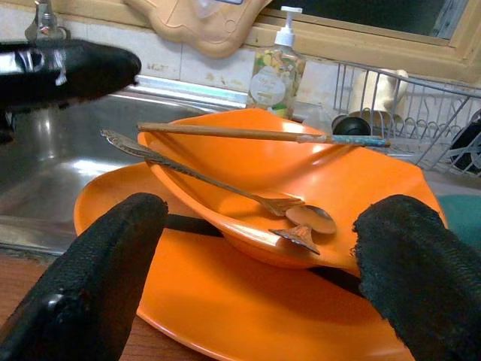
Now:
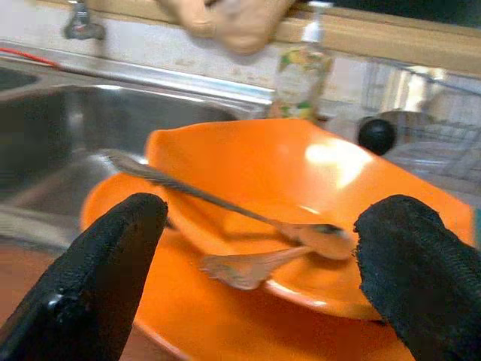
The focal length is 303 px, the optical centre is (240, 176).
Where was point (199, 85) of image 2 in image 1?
[172, 89]
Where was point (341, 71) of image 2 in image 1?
[311, 74]
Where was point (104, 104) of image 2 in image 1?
[73, 109]
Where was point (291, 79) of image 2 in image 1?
[266, 81]
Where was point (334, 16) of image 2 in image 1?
[301, 22]
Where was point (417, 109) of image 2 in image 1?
[384, 109]
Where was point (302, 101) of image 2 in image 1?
[277, 102]
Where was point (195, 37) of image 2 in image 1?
[167, 42]
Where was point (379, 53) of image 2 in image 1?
[345, 57]
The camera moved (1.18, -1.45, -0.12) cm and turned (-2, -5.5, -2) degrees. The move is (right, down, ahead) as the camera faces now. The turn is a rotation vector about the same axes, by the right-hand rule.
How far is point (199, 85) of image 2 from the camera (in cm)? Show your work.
In image 1: (172, 89)
Lens distortion: small
Corrected for the turn = (172, 89) rotated by (2, 5.5, 2) degrees = (205, 77)
Shift in y = 77 - 85 = -8 px, too small to triangulate
Depth by eye ≈ 60.0 cm
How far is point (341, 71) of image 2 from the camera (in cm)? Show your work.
In image 1: (311, 74)
Lens distortion: small
Corrected for the turn = (311, 74) rotated by (2, 5.5, 2) degrees = (348, 62)
Shift in y = 62 - 71 = -9 px, too small to triangulate
Depth by eye ≈ 56.1 cm
